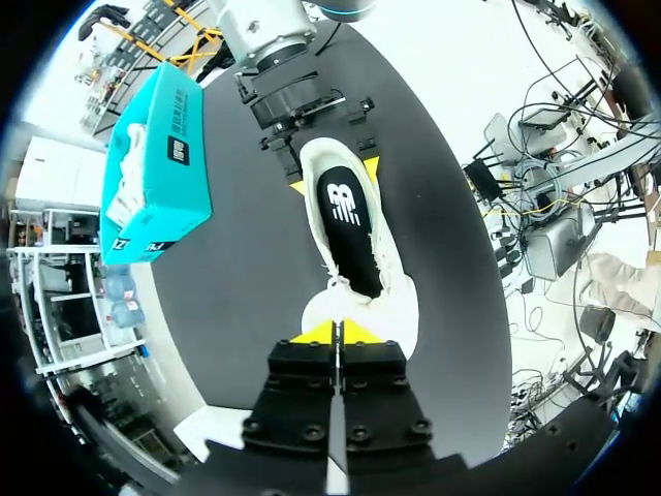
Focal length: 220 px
Can you tell me which is farther away, the spot at <413, 67> or the black insole at <346, 221>?
Options: the spot at <413, 67> | the black insole at <346, 221>

the spot at <413, 67>

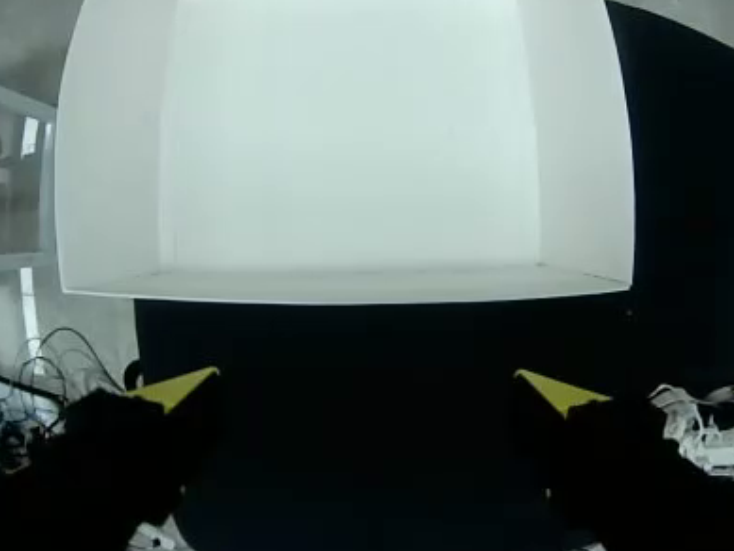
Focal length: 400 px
Can you tell me which is farther away, the spot at <33, 217> or the white box at <353, 116>?
Options: the white box at <353, 116> | the spot at <33, 217>

the spot at <33, 217>

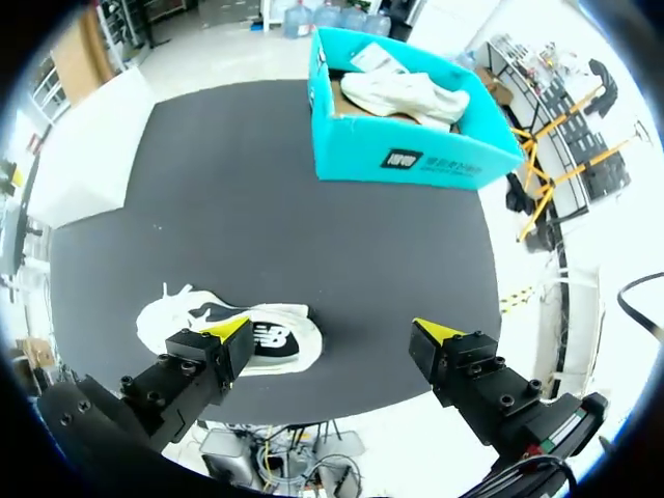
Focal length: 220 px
Can you tell me which is farther away, the shoe at <264, 333> or the teal shoebox at <415, 160>?
Options: the shoe | the teal shoebox

the teal shoebox

